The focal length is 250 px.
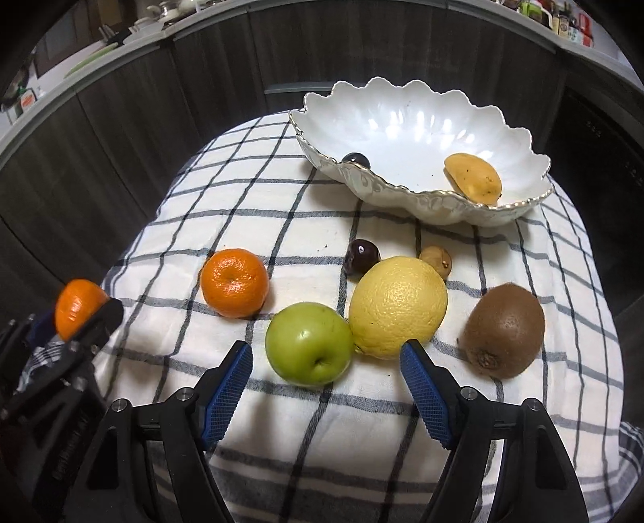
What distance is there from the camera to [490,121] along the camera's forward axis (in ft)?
0.763

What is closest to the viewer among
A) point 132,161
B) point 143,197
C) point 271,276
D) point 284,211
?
point 271,276

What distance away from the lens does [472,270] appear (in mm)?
181

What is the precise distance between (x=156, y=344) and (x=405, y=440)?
7.55 inches

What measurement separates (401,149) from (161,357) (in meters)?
0.332

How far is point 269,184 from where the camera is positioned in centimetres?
25.2

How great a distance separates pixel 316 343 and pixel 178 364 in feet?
0.375

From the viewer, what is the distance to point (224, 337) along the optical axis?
16.2 cm

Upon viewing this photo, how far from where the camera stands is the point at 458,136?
27.2 cm

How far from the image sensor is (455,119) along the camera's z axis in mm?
269

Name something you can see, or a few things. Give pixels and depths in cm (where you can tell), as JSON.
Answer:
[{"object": "green apple", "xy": [308, 349], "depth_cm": 11.6}, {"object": "checked cloth", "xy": [257, 200], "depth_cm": 23.8}, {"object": "dark fruit", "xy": [356, 159]}, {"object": "white scalloped bowl", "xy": [402, 197], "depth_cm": 15.8}, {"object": "small brown fruit", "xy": [436, 260]}, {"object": "kiwi", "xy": [502, 336], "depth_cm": 11.0}]

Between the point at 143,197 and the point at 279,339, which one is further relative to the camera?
the point at 143,197

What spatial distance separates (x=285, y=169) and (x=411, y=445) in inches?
11.23

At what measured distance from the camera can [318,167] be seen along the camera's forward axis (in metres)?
0.201

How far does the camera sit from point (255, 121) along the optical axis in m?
0.358

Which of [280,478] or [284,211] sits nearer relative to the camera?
[280,478]

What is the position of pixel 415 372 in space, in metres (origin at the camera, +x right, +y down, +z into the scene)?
(0.038, 0.040, 0.095)

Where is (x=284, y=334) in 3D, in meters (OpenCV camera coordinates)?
(-0.020, 0.028, 0.119)
